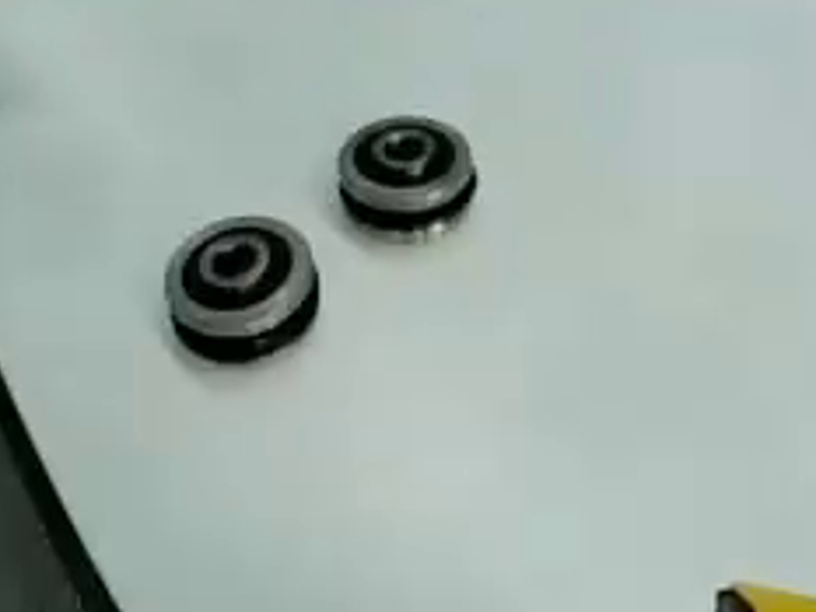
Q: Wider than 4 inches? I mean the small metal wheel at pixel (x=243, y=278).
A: no
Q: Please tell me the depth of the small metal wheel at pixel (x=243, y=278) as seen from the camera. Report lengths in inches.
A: 7.7
